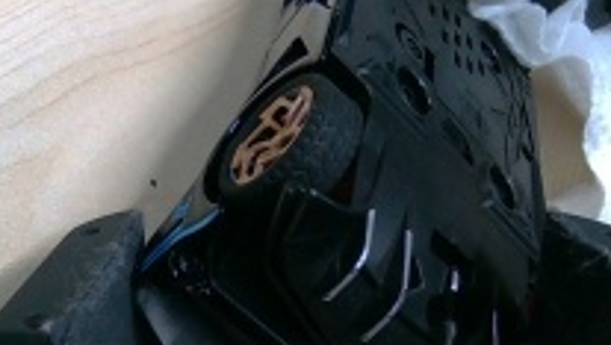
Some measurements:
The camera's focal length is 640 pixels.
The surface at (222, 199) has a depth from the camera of 8.1 cm.
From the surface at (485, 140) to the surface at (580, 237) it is 2.7 cm.
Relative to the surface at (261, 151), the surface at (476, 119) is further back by 2.7 cm.
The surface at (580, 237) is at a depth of 8.6 cm.
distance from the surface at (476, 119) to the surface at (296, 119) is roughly 4.0 cm
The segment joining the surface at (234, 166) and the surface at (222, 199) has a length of 0.5 cm.
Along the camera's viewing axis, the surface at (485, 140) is 10.9 cm out.
